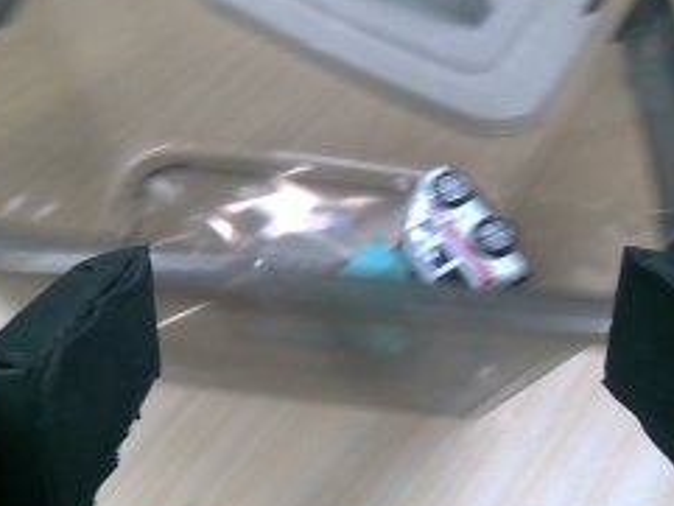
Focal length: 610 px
I'd like the distance from the camera to the toy car @ (465,250). A rough figure will do. I'd estimate 25 cm.
Measure the straight-line distance from the spot at (488,406) to the toy car @ (465,250). A rough figure will do. My estimate is 6 cm.
I need the actual distance from the spot at (574,250) to the spot at (185,241), not the on-screen one. A rough figure will do. Approximately 19 cm.
